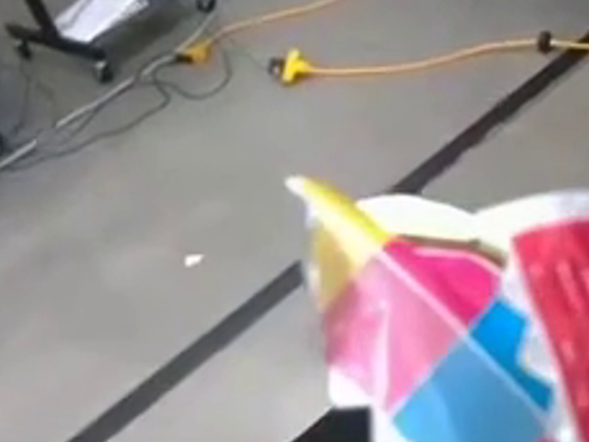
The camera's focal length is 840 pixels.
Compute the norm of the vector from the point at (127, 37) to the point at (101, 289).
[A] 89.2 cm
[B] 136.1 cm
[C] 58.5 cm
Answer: [B] 136.1 cm
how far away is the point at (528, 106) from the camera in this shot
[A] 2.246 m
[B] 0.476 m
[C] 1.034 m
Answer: [A] 2.246 m
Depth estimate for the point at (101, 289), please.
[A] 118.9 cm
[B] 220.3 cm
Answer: [B] 220.3 cm
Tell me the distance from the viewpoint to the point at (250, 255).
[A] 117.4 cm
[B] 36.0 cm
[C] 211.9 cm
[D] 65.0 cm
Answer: [C] 211.9 cm
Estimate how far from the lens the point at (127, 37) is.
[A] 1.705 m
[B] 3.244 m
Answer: [B] 3.244 m
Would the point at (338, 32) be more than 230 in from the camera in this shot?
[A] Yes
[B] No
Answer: [B] No
